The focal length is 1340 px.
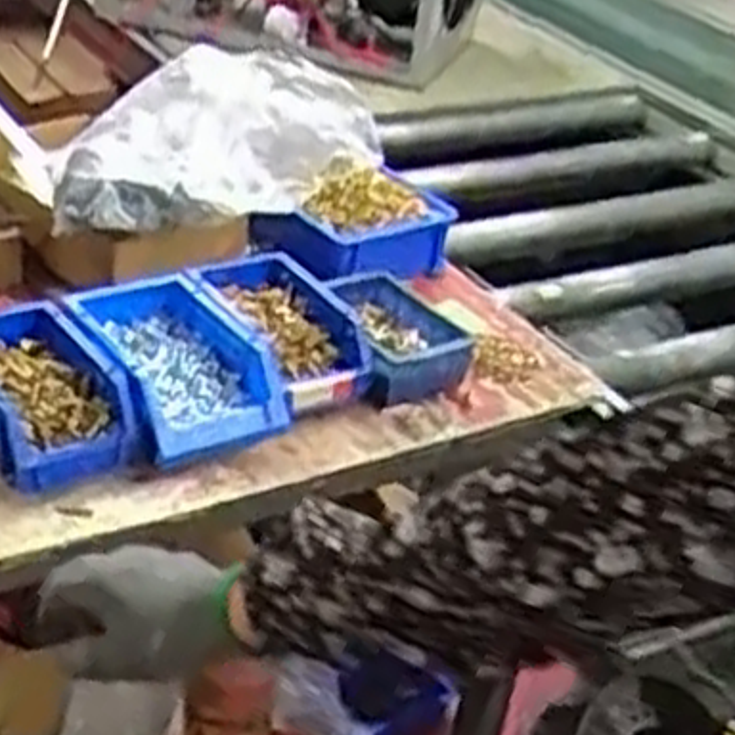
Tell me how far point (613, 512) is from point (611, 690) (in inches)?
44.53

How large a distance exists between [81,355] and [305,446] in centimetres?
18.8

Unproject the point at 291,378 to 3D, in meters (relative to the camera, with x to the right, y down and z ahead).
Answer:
(-0.061, 0.009, 1.081)

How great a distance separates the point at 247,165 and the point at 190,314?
18.7 centimetres

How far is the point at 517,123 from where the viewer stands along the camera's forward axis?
2.176 meters

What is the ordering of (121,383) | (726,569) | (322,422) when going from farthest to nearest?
(322,422)
(121,383)
(726,569)

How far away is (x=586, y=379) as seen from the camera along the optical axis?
3.836 ft

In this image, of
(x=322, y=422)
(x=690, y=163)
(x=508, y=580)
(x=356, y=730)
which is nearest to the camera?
(x=508, y=580)

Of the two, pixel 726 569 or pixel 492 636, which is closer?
pixel 726 569

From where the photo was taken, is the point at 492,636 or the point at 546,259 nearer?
the point at 492,636

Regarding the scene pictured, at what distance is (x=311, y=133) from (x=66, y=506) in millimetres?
482

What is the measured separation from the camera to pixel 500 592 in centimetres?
58.3

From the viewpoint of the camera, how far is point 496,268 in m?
1.711

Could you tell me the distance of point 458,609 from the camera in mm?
607

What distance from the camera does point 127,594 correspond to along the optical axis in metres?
0.689

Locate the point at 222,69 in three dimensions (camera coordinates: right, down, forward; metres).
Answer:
(-0.138, -0.281, 1.292)

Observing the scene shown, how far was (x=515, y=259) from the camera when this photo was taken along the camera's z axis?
1.689 metres

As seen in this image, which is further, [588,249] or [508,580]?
[588,249]

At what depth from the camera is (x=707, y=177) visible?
6.123ft

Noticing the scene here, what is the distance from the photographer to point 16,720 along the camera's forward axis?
4.051 feet

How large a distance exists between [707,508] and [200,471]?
547 millimetres

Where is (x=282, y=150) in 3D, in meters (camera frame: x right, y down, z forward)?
(-0.080, -0.201, 1.260)

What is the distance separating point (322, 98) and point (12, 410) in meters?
0.479
